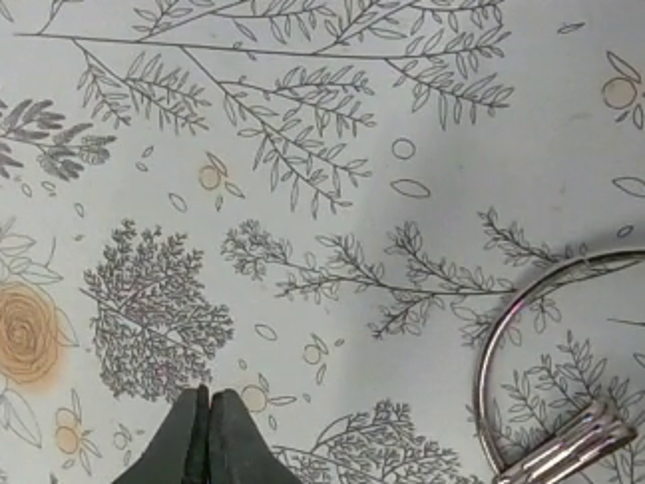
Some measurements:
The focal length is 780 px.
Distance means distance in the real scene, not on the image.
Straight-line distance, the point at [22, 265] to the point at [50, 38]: 8.1 centimeters.
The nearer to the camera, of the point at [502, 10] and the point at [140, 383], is the point at [502, 10].
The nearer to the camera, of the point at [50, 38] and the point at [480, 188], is the point at [480, 188].
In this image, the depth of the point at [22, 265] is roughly 27.7 centimeters.
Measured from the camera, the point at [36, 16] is 26.6 centimeters away.
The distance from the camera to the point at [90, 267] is 26.6 centimeters.
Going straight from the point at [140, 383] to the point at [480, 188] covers 13.0 centimeters.
